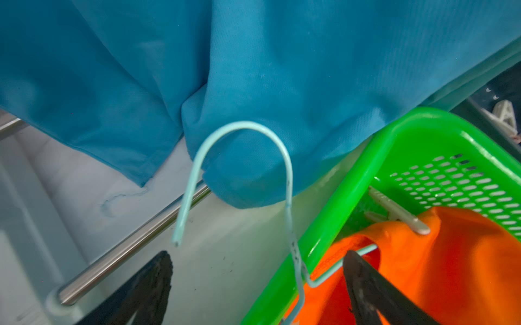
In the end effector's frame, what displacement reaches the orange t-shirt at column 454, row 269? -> Right 17.0 cm, down 6.3 cm, forward 3.7 cm
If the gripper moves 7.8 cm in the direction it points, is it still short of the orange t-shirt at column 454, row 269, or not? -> No
